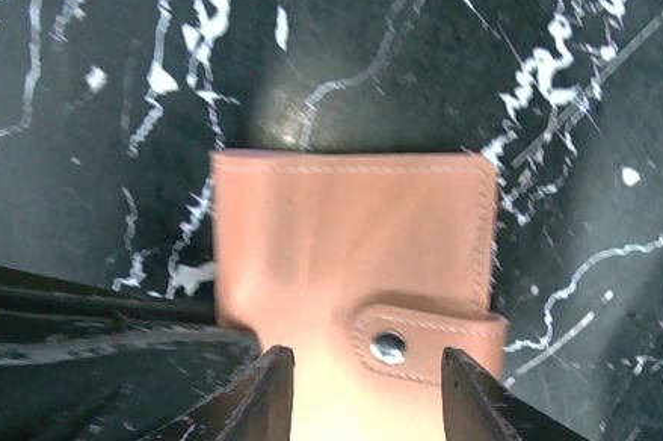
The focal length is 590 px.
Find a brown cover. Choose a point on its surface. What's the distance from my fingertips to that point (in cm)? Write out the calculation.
Where the fingertips would meet: at (368, 367), depth ~ 14.9 cm
Brown cover: at (342, 249), depth ~ 15.9 cm
Ahead = object depth - fingertip depth = 15.9 - 14.9 = 1.0 cm
Right of the fingertips ~ -0.7 cm
Down from the fingertips ~ -3.0 cm
Total distance = sqrt(ahead**2 + right**2 + down**2) = sqrt(1.0**2 + (-0.7)**2 + (-3.0)**2) = 3.2 cm
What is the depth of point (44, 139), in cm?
18.3
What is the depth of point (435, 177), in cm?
15.1
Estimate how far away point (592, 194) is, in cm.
16.0
